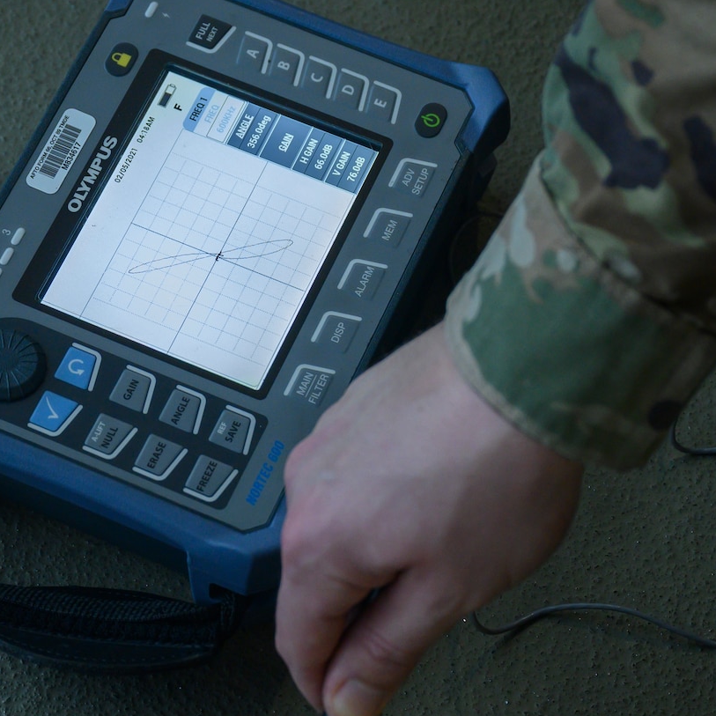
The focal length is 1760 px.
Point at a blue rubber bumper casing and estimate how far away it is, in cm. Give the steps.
Location: (62, 479)
Edges: (35, 505), (326, 19)
Size in pixels = √((326 − 35)² + (505 − 19)²) = 566 px
Real size ≈ 23.8 cm
Distance = focal length × real size ÷ size in pixels = 1760 × 23.8 ÷ 566 = 74.0 cm
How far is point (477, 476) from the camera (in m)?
0.562
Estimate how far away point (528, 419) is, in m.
0.557
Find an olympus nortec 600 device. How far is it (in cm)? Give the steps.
Location: (190, 268)
Edges: (11, 495), (375, 40)
Size in pixels = √((375 − 11)² + (495 − 40)²) = 583 px
Real size ≈ 25.5 cm
Distance = focal length × real size ÷ size in pixels = 1760 × 25.5 ÷ 583 = 77.0 cm
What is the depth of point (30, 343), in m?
0.751
